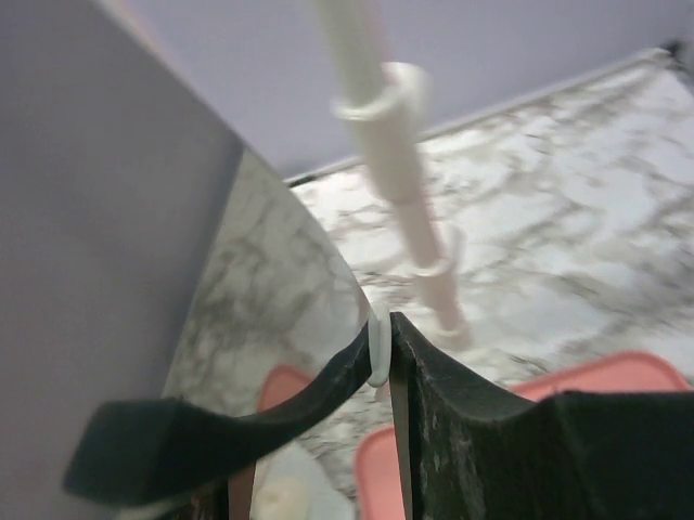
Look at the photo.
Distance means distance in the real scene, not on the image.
<question>How long would a straight line from point (x=543, y=75) to point (x=328, y=86) be? No need to be exact.</question>
<answer>30 centimetres</answer>
<question>Depth reading at point (x=544, y=225)? No need to be exact.</question>
<answer>49 centimetres</answer>
<question>What depth does the camera see point (x=526, y=160) at? No need to be exact.</question>
<answer>55 centimetres</answer>
<question>What's the camera's distance to point (x=471, y=23)? No need to be exact.</question>
<answer>52 centimetres</answer>
<question>Along the viewing direction, how far away is point (x=543, y=75)? No need to be exact.</question>
<answer>59 centimetres</answer>
<question>What's the distance to point (x=472, y=94) from the camera position? No need to be exact.</question>
<answer>61 centimetres</answer>
